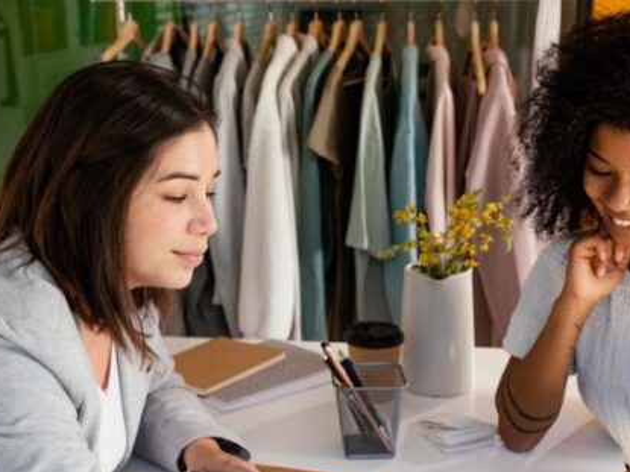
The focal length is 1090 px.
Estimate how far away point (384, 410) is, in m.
1.426
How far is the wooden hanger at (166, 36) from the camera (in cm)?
264.5
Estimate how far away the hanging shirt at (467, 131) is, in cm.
254.1
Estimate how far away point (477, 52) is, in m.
2.498
